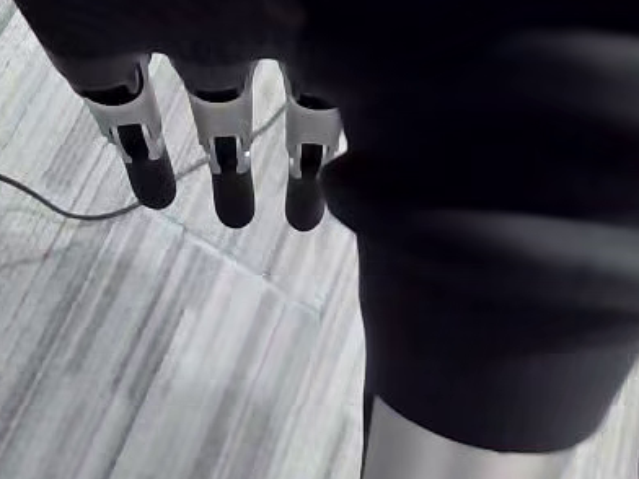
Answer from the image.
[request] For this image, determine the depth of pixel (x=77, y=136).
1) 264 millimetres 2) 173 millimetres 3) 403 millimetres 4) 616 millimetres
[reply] 4
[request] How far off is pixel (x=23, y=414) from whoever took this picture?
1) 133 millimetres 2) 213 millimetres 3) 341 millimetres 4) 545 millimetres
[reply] 4
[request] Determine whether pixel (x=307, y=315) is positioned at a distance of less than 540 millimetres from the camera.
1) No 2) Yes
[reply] 1
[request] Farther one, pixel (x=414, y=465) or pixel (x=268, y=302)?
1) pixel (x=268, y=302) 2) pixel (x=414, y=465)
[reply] 1
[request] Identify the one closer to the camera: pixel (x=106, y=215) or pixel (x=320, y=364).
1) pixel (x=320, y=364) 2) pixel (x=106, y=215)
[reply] 2
